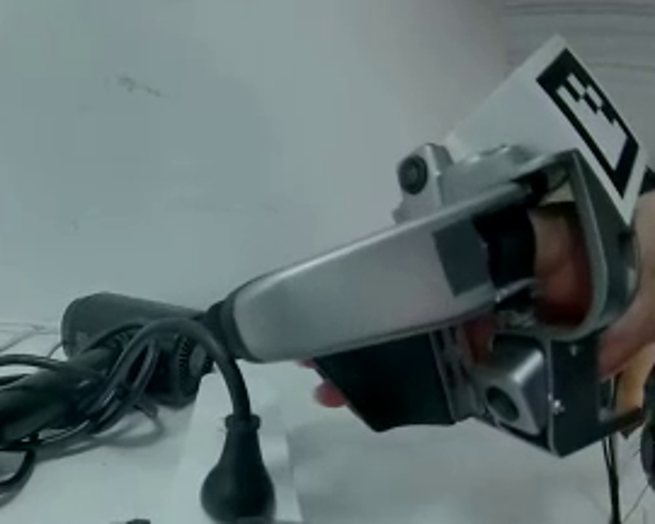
1. How distant is the point at (x=122, y=13) from the point at (x=156, y=454) in metres? A rough figure will do. Use a full sentence.
The 3D distance between the point at (x=156, y=454) and the point at (x=122, y=13) comes to 0.53 metres.
2. How distant is the point at (x=328, y=32) from the point at (x=505, y=178) in metres? A rough figure will do. Use a full sentence.
The 3D distance between the point at (x=505, y=178) and the point at (x=328, y=32) comes to 0.75 metres.
3. How distant is the point at (x=394, y=42) from the point at (x=59, y=207) in metres? A rough figure will do. Use a full sentence.
The 3D distance between the point at (x=59, y=207) and the point at (x=394, y=42) comes to 0.92 metres.
4. For the point at (x=156, y=454) and the point at (x=403, y=137), whose distance to the camera is larger? Use a full sentence.
Between the point at (x=156, y=454) and the point at (x=403, y=137), the more distant from the lens is the point at (x=403, y=137).
5. Compared with the point at (x=122, y=13), is the point at (x=505, y=178) farther from the camera? (Y/N)
N
6. closer to camera: the point at (x=59, y=207) or the point at (x=394, y=42)? Use a full sentence.
Comparing the point at (x=59, y=207) with the point at (x=394, y=42), the nearer to the camera is the point at (x=59, y=207).
7. How far back from the lens is the point at (x=328, y=32) in metres? A rough figure will do. Use a full sentence.
The range from the camera to the point at (x=328, y=32) is 0.74 metres.
